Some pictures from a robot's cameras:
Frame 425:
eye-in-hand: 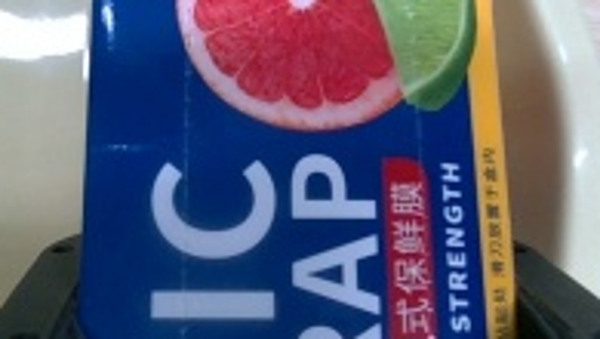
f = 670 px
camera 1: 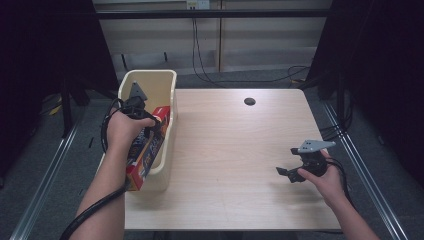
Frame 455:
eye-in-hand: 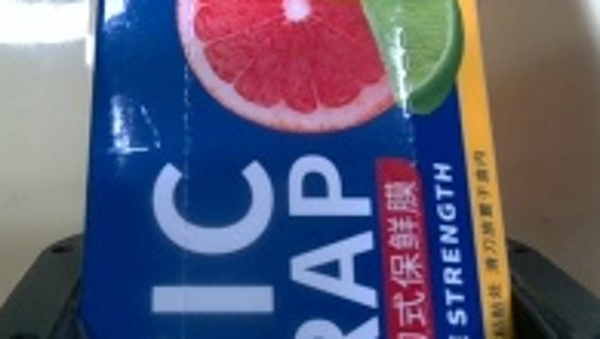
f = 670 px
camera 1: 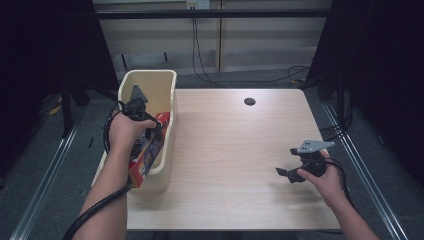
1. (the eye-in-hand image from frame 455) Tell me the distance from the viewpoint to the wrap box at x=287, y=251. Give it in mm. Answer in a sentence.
Along the camera's viewing axis, the wrap box at x=287, y=251 is 82 mm out.
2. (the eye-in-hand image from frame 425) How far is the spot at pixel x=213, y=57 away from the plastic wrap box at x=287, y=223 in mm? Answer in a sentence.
The spot at pixel x=213, y=57 and the plastic wrap box at x=287, y=223 are 23 mm apart.
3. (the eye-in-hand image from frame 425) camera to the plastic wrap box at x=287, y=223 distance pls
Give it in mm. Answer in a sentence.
From the lens, the plastic wrap box at x=287, y=223 is about 82 mm away.
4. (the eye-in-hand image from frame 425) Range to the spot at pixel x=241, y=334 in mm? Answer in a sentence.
The distance between the lens and the spot at pixel x=241, y=334 is 78 mm.
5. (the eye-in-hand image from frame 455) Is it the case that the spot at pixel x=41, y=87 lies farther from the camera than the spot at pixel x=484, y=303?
Yes.
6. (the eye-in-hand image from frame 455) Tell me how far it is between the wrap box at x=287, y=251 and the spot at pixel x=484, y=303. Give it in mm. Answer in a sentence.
The spot at pixel x=484, y=303 lies at a distance from the wrap box at x=287, y=251 of about 25 mm.
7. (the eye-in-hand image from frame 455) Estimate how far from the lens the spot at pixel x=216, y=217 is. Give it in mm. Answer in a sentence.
Seen from the camera, the spot at pixel x=216, y=217 lies at a depth of 82 mm.
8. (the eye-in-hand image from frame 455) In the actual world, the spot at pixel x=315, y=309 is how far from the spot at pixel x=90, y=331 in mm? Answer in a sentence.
In the real scene, the spot at pixel x=315, y=309 and the spot at pixel x=90, y=331 are separated by 27 mm, point to point.
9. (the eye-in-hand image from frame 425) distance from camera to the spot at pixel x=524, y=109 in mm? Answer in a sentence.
The distance from the camera to the spot at pixel x=524, y=109 is 119 mm.
